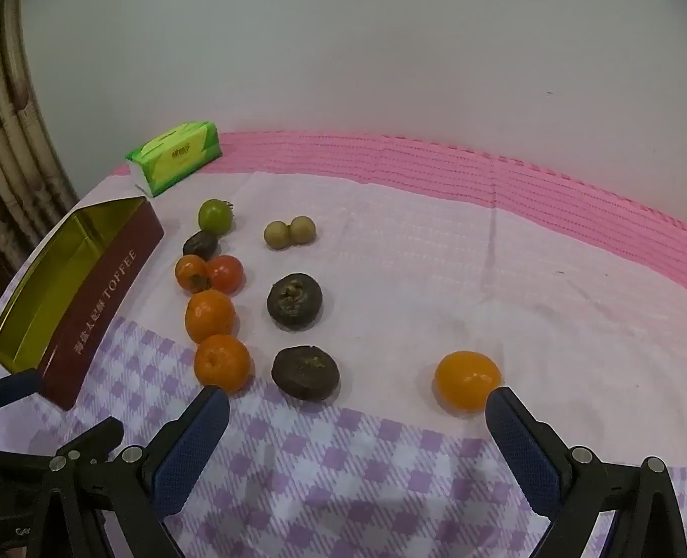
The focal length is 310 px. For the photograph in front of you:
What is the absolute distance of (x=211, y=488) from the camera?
14.3cm

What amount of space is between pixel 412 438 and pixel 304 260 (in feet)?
0.553

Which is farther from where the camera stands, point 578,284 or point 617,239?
point 617,239

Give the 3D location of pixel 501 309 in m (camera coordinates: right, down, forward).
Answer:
(0.121, 0.022, 0.215)

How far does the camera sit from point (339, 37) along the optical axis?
0.340m

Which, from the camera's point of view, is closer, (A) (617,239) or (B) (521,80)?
(A) (617,239)

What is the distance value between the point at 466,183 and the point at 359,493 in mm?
338

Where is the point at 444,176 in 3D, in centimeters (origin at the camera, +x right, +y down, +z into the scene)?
(12.2, -12.8, 35.3)

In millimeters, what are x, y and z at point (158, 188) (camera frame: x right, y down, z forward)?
(-269, -136, 380)

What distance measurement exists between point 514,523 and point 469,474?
0.147 feet

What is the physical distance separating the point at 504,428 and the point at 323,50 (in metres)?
0.482

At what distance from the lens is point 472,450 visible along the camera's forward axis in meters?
0.151

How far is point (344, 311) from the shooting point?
227 millimetres

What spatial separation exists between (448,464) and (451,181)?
1.007 ft

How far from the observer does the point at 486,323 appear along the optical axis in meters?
0.209

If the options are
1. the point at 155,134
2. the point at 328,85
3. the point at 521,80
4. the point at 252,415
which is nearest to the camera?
the point at 252,415

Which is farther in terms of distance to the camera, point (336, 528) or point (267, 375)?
point (267, 375)

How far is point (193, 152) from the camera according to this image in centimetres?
40.0

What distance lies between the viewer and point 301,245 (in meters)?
0.280

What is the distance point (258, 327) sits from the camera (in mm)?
222

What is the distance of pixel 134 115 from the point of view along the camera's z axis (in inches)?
21.18

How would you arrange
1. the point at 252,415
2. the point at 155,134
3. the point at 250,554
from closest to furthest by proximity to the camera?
the point at 250,554 < the point at 252,415 < the point at 155,134

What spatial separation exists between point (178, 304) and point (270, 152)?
28.2 cm
